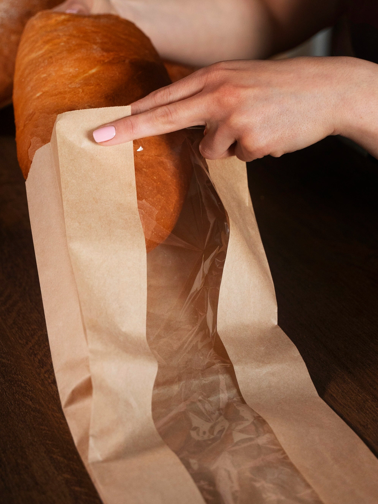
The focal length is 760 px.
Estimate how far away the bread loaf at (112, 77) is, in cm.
84.2
